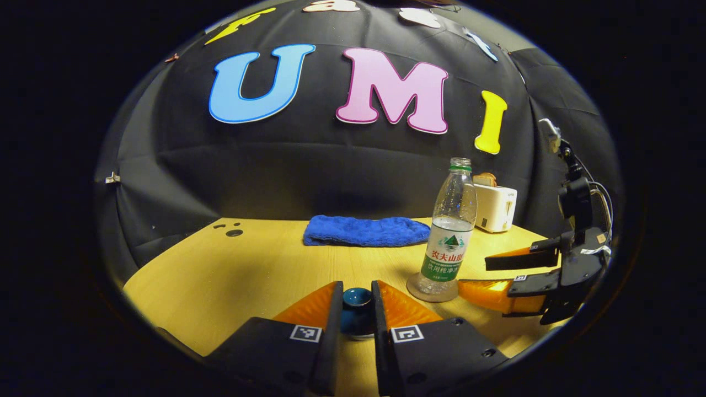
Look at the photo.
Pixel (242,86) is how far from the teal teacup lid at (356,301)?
Looks like 564 millimeters.

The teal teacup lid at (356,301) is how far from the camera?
Close to 116 millimeters.

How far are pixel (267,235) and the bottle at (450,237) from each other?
I get 437 millimeters.

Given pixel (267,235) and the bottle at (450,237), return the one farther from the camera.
I'd go with pixel (267,235).

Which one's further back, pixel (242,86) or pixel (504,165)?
The more distant is pixel (504,165).

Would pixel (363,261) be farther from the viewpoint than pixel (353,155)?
nope

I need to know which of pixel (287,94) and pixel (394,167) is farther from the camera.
I'd go with pixel (394,167).

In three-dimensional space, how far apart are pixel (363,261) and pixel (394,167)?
Around 313 millimeters, point to point.

